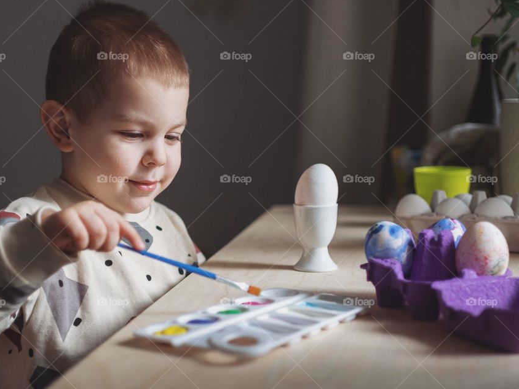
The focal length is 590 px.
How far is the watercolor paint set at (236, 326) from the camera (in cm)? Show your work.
Edges: (135, 333), (363, 307)
Physical size ≈ 23.4 cm
Apparent size = √((363 - 135)² + (333 - 307)²) = 229 px
Distance from the camera = focal length · physical size / apparent size = 590 · 23.4 / 229 = 60.3 cm
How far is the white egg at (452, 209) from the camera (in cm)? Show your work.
Edges: (435, 208), (470, 212)
Physical size ≈ 5.9 cm
Apparent size = √((470 - 435)² + (212 - 208)²) = 35 px
Distance from the camera = focal length · physical size / apparent size = 590 · 5.9 / 35 = 99.5 cm
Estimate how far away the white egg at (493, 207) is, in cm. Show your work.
Edges: (474, 211), (513, 213)
Physical size ≈ 6.5 cm
Apparent size = √((513 - 474)² + (213 - 211)²) = 39 px
Distance from the camera = focal length · physical size / apparent size = 590 · 6.5 / 39 = 98.3 cm
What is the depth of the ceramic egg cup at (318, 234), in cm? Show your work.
Edges: (315, 206), (316, 272)
Physical size ≈ 9.8 cm
Apparent size = √((316 - 315)² + (272 - 206)²) = 66 px
Distance from the camera = focal length · physical size / apparent size = 590 · 9.8 / 66 = 87.6 cm
